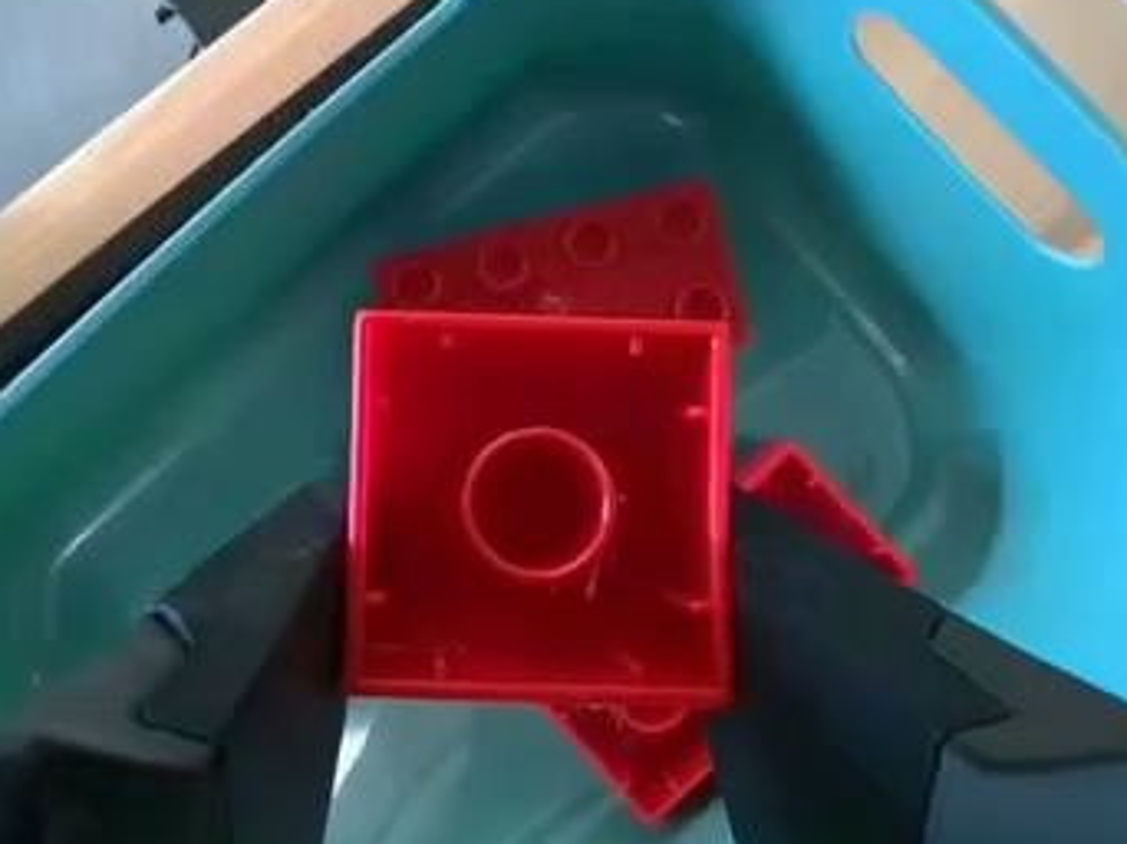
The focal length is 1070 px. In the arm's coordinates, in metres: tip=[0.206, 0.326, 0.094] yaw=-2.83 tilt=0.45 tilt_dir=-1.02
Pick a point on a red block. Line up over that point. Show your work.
Red block: at (542, 509)
Where the gripper would land: (524, 533)
Error right in the picture ≈ 0.002 m
Error up in the picture ≈ 0.004 m
Picture right, in the arm's axes = (cos(yaw), sin(yaw)) = (cos(-2.83), sin(-2.83)) = (-0.952, -0.307)
Picture up, in the arm's axes = (-sin(yaw), cos(yaw)) = (0.307, -0.952)
Move = error right × picture right + error up × picture up = 0.002 × (-0.952, -0.307) + 0.004 × (0.307, -0.952) = (-0.001, -0.004) m
Target = tip + move = (0.206, 0.326) + (-0.001, -0.004) = (0.205, 0.322) m
Distance to move = √((-0.001)² + (-0.004)²) = 0.004 m
Lined up before moving (within 0.02 m)? 0.004 < 0.02, so yes
